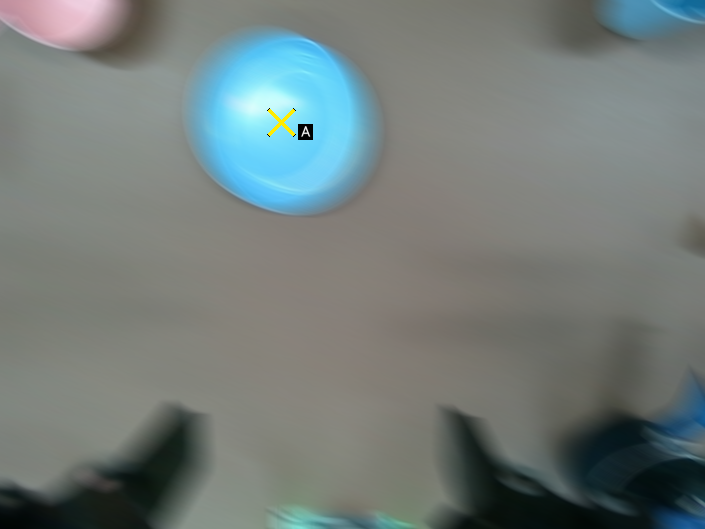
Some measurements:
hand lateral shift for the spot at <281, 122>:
Left: 7.4 cm.
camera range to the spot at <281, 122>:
51.1 cm.
